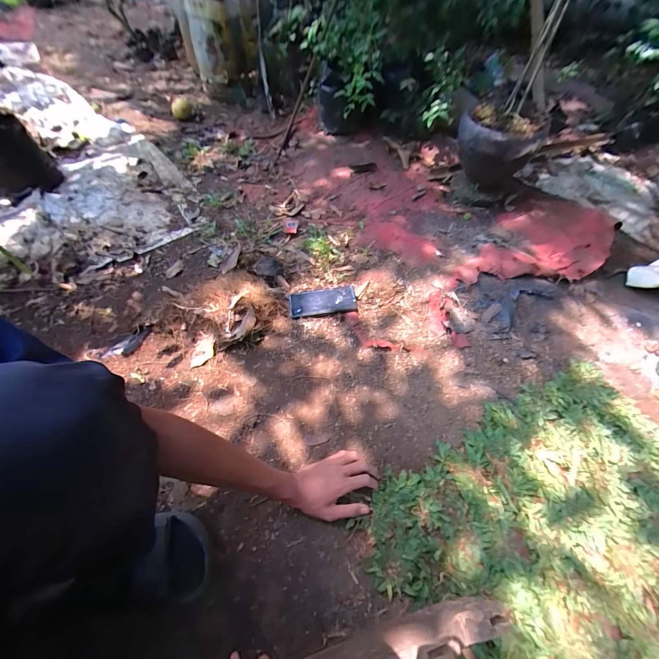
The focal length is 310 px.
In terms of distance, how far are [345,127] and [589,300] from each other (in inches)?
40.39

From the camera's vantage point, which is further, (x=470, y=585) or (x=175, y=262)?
(x=175, y=262)

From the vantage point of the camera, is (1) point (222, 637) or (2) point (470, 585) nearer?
(1) point (222, 637)

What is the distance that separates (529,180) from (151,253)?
1303 millimetres

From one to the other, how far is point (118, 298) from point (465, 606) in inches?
37.18

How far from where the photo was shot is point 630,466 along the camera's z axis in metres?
0.580

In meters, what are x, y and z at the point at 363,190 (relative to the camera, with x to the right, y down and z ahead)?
(0.122, -0.493, 1.102)

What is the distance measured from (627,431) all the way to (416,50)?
4.378ft

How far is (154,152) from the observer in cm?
121.9

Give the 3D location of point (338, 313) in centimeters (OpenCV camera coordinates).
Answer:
(2.3, -4.2, 79.0)

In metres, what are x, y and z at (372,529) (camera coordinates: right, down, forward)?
(0.070, 0.326, 0.506)

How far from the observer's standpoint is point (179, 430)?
1.258 ft

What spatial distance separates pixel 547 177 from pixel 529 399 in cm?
90.2

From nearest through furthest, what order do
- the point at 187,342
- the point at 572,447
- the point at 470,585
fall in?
the point at 470,585 < the point at 572,447 < the point at 187,342

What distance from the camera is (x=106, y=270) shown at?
0.862m

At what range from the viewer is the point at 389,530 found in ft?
1.672

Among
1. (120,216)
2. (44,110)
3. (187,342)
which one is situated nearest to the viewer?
(187,342)

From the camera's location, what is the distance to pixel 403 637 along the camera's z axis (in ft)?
1.196

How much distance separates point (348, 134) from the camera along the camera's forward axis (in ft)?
4.132

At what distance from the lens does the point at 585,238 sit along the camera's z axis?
88.5 centimetres

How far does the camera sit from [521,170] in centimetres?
112.7

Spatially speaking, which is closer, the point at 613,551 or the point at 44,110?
the point at 613,551

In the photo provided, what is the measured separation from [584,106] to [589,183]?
0.656 metres
